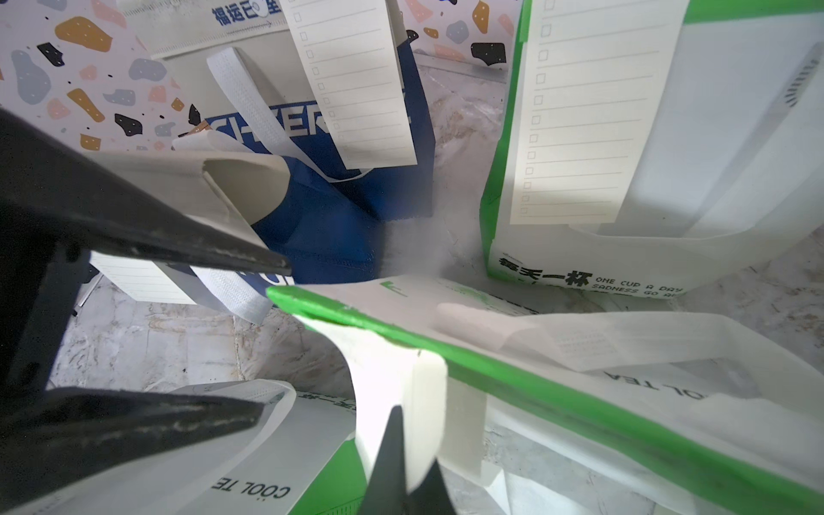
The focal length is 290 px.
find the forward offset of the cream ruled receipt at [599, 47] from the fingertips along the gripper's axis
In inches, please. 4.3 inches
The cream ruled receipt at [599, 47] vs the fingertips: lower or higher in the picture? higher
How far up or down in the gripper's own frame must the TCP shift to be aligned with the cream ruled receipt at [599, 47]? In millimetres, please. up by 110 millimetres
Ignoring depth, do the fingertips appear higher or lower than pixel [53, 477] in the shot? higher
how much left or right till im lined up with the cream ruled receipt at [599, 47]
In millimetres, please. right by 95 millimetres
